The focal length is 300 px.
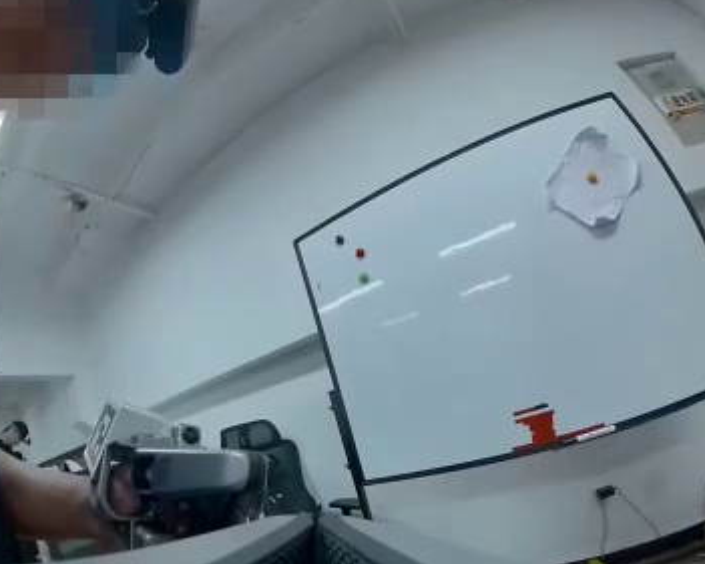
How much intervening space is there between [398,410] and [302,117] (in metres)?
1.805

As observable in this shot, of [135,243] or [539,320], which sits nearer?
[539,320]

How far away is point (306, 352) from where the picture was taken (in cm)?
155.7

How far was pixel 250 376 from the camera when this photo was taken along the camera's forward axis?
165.9 cm

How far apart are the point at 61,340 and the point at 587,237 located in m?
3.865

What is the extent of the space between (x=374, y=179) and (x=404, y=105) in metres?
0.471

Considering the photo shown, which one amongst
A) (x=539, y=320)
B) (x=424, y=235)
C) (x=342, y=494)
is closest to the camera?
(x=539, y=320)

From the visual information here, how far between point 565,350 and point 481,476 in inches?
32.32

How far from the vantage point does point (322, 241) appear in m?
1.108

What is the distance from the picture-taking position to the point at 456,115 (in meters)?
1.488

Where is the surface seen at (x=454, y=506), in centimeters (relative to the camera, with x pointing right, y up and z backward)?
(51.8, -102.8, -114.5)

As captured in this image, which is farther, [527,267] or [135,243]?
[135,243]

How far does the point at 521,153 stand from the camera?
2.960 feet

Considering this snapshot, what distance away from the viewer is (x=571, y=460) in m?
1.027

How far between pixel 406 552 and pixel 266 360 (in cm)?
166.5

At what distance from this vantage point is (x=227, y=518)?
0.528 feet

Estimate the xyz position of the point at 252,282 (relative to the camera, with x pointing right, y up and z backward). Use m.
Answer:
(-0.572, 0.015, -1.717)

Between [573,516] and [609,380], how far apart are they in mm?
885

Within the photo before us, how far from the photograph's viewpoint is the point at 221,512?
0.162 metres

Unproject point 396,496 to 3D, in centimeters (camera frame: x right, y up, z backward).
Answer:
(24.3, -104.9, -125.5)

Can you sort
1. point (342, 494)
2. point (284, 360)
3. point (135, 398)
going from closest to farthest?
point (342, 494) → point (284, 360) → point (135, 398)

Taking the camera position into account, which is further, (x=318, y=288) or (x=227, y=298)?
(x=227, y=298)

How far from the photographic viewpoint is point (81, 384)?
225.4 centimetres
